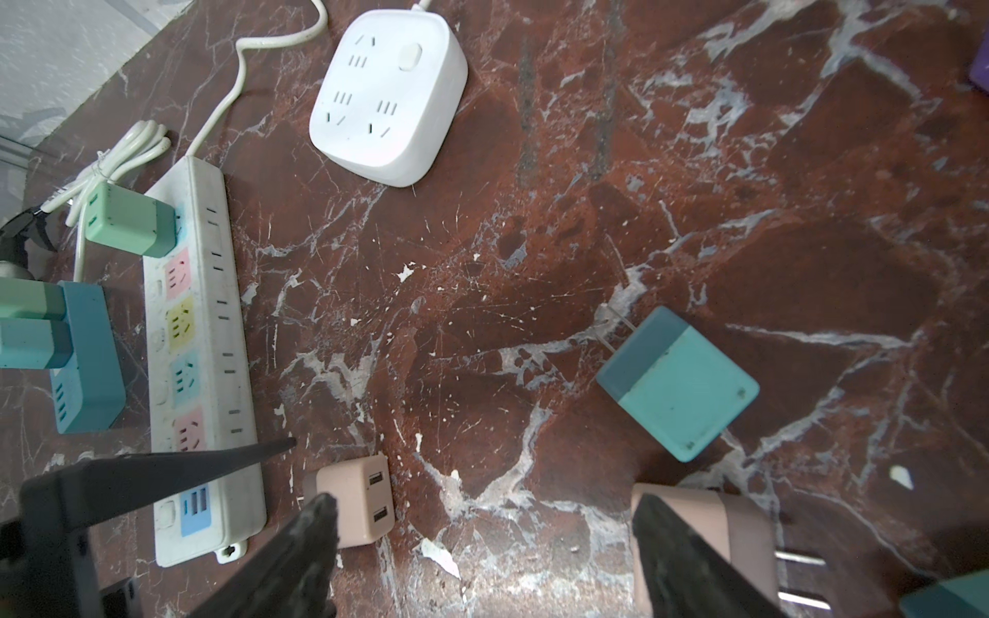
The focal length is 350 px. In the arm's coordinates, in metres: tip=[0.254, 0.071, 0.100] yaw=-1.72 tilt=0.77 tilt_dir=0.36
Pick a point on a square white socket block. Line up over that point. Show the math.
Square white socket block: pixel (388, 90)
Spot straight below the gripper: (555, 449)
Error right in the image ≈ -0.089 m
Error up in the image ≈ 0.200 m
Image right, in the arm's axes = (cos(yaw), sin(yaw)) = (cos(-1.72), sin(-1.72)) = (-0.149, -0.989)
Image up, in the arm's axes = (-sin(yaw), cos(yaw)) = (0.989, -0.149)
Move = error right × image right + error up × image up = -0.089 × (-0.149, -0.989) + 0.200 × (0.989, -0.149) = (0.211, 0.058) m
Target = tip + move = (0.254, 0.071) + (0.211, 0.058) = (0.465, 0.129) m
Length of the move = √(0.211² + 0.058²) = 0.219 m
Lined up to begin with (within 0.02 m)? 0.219 ≥ 0.02, so no
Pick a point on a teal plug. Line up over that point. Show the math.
Teal plug: pixel (677, 382)
Spot straight below the gripper: (555, 449)
Error right in the image ≈ 0.055 m
Error up in the image ≈ 0.032 m
Image right, in the arm's axes = (cos(yaw), sin(yaw)) = (cos(-1.72), sin(-1.72)) = (-0.149, -0.989)
Image up, in the arm's axes = (-sin(yaw), cos(yaw)) = (0.989, -0.149)
Move = error right × image right + error up × image up = 0.055 × (-0.149, -0.989) + 0.032 × (0.989, -0.149) = (0.023, -0.059) m
Target = tip + move = (0.254, 0.071) + (0.023, -0.059) = (0.277, 0.012) m
Length of the move = √(0.023² + (-0.059)²) = 0.063 m
Lined up to begin with (within 0.02 m)? 0.063 ≥ 0.02, so no
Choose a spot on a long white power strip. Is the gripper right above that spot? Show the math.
Long white power strip: pixel (197, 348)
Spot straight below the gripper: (555, 449)
Error right in the image ≈ -0.259 m
Error up in the image ≈ 0.055 m
Image right, in the arm's axes = (cos(yaw), sin(yaw)) = (cos(-1.72), sin(-1.72)) = (-0.149, -0.989)
Image up, in the arm's axes = (-sin(yaw), cos(yaw)) = (0.989, -0.149)
Move = error right × image right + error up × image up = -0.259 × (-0.149, -0.989) + 0.055 × (0.989, -0.149) = (0.093, 0.248) m
Target = tip + move = (0.254, 0.071) + (0.093, 0.248) = (0.347, 0.319) m
Length of the move = √(0.093² + 0.248²) = 0.265 m
Lined up (within 0.02 m)? 0.265 ≥ 0.02, so no
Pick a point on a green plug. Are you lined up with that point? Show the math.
Green plug: pixel (128, 219)
Spot straight below the gripper: (555, 449)
Error right in the image ≈ -0.308 m
Error up in the image ≈ 0.147 m
Image right, in the arm's axes = (cos(yaw), sin(yaw)) = (cos(-1.72), sin(-1.72)) = (-0.149, -0.989)
Image up, in the arm's axes = (-sin(yaw), cos(yaw)) = (0.989, -0.149)
Move = error right × image right + error up × image up = -0.308 × (-0.149, -0.989) + 0.147 × (0.989, -0.149) = (0.191, 0.283) m
Target = tip + move = (0.254, 0.071) + (0.191, 0.283) = (0.445, 0.354) m
Length of the move = √(0.191² + 0.283²) = 0.341 m
Lined up (within 0.02 m)? 0.341 ≥ 0.02, so no
